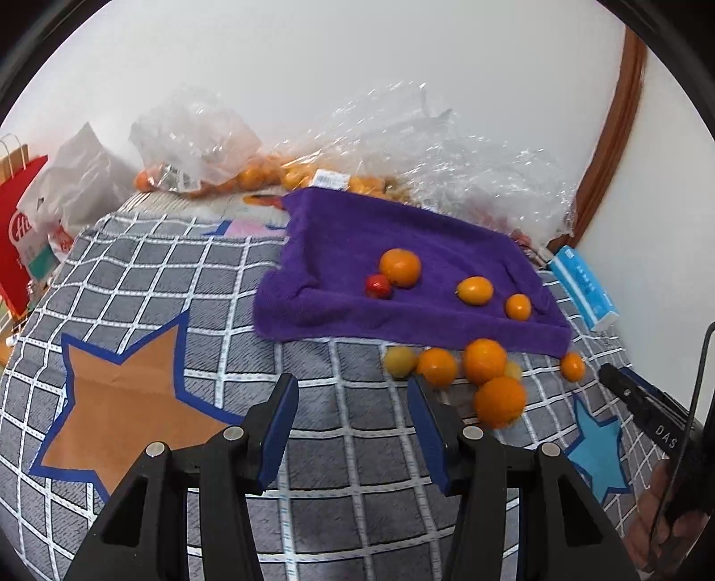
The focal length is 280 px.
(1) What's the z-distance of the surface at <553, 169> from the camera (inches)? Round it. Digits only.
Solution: 11
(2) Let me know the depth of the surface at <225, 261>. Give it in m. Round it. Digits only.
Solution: 0.24
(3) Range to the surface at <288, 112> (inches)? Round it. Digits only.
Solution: 14
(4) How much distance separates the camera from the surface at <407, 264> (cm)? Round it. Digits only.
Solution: 26
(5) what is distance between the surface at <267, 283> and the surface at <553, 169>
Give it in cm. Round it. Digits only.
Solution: 41
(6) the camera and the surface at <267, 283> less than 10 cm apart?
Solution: no
